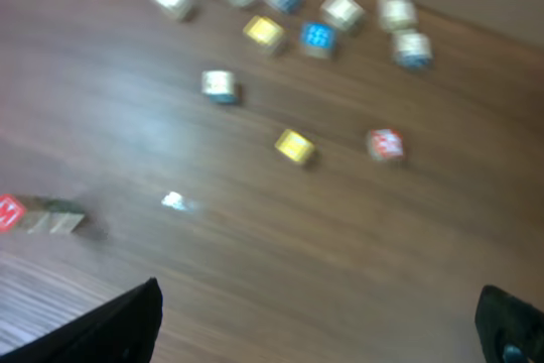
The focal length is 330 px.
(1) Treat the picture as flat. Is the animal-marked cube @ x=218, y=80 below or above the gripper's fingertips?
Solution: Above.
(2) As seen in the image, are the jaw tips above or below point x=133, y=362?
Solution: Above.
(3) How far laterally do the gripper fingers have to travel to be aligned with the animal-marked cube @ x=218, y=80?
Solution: 5.3 inches left.
